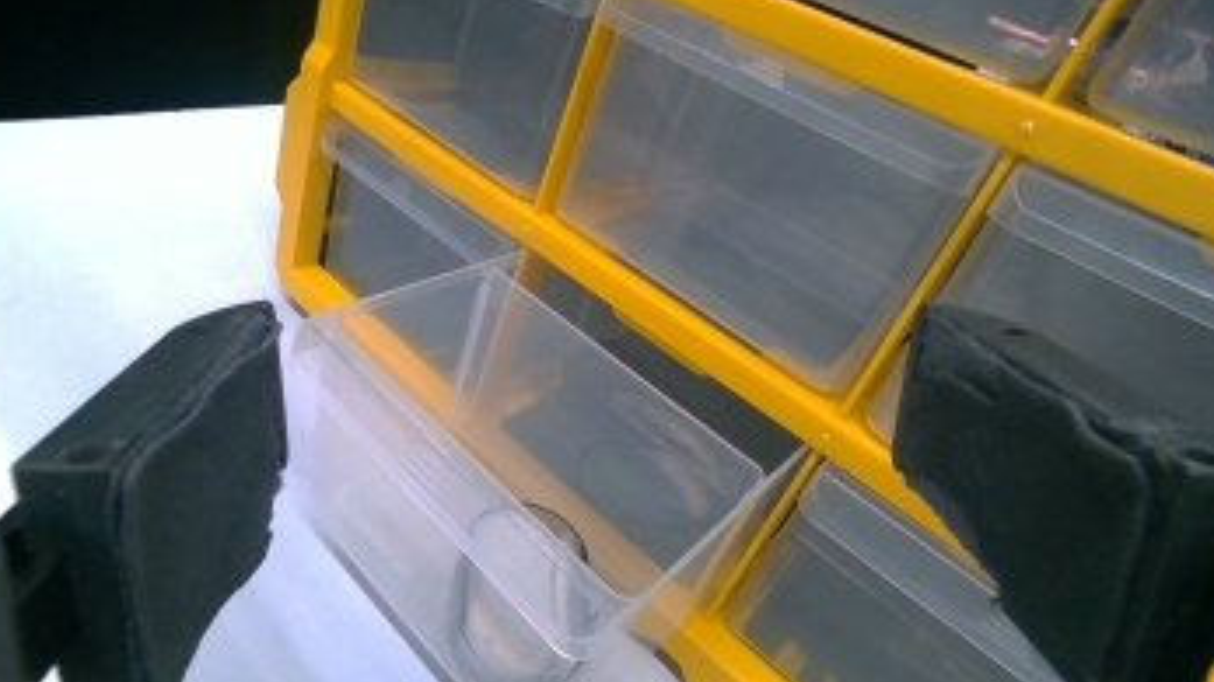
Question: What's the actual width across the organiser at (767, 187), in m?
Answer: The organiser at (767, 187): about 0.078 metres.

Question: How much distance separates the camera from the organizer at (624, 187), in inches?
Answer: 9.9 inches, roughly.

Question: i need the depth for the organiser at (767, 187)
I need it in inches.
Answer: Looks like 8.6 inches.

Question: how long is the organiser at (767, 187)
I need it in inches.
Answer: Maybe 4.4 inches.

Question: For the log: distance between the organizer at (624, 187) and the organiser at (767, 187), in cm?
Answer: It's about 4.9 centimetres.

